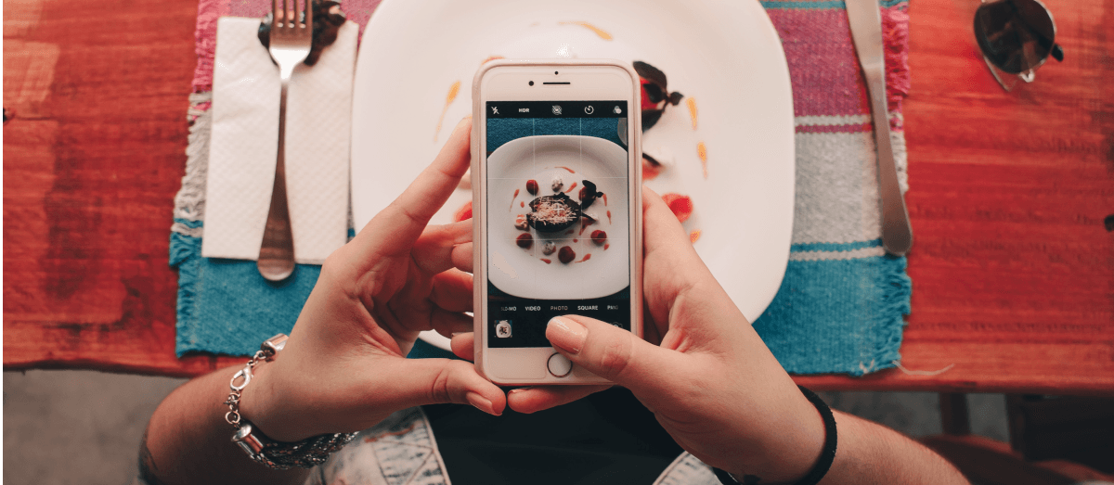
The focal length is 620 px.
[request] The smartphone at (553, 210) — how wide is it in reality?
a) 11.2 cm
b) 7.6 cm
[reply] b
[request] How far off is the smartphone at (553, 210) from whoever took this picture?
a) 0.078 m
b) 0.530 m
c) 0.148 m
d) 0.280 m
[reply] d
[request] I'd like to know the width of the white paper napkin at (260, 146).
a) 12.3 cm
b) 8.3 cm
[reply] b
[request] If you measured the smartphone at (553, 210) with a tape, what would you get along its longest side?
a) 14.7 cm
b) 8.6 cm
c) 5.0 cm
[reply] a
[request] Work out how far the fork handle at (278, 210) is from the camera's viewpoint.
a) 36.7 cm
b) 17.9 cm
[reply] a
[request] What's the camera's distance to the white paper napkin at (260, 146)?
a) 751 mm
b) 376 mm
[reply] b
